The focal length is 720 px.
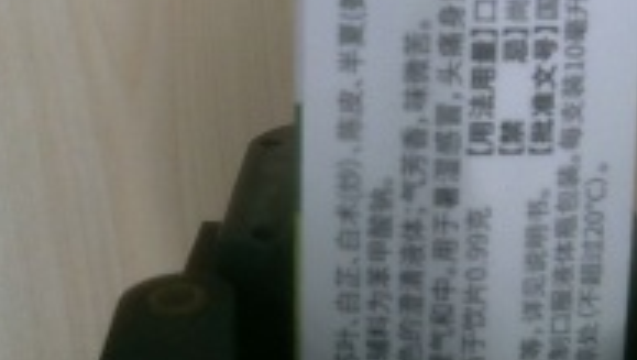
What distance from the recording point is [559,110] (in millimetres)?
61

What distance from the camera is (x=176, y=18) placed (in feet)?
0.663

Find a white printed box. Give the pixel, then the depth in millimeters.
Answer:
(467, 67), 60 millimeters

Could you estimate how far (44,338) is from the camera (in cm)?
21.6

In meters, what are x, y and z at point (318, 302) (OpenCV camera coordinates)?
(0.000, 0.011, 0.066)

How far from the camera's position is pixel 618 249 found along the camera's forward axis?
66 millimetres

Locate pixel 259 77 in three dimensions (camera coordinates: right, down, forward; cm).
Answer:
(-1.7, -3.0, 20.6)

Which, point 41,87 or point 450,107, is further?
point 41,87

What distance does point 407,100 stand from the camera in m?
0.061

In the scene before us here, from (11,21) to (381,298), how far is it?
0.173 meters

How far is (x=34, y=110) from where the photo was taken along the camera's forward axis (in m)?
0.205

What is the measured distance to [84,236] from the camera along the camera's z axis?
8.34 inches

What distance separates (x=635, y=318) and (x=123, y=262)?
166 millimetres

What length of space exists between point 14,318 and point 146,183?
0.183 feet

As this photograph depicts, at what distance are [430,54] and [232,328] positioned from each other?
0.032 meters

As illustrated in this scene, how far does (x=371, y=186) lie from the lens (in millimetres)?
63
